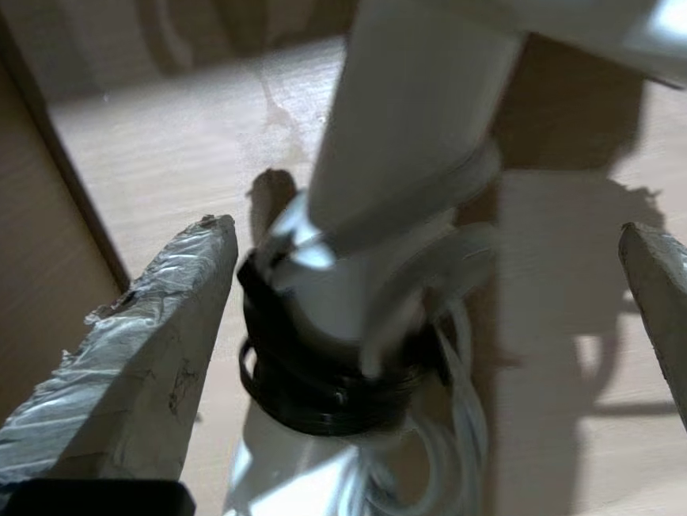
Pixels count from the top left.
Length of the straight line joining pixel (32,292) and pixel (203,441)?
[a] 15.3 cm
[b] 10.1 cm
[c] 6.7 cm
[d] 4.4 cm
[b]
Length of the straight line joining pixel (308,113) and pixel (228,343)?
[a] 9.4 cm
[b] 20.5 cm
[a]
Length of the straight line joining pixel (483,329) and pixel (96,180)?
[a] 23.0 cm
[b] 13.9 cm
[b]
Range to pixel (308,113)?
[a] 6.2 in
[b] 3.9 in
[a]
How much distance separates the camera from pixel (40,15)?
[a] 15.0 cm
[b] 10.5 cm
[a]
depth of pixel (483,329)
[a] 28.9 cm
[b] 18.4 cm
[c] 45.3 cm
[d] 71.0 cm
[b]
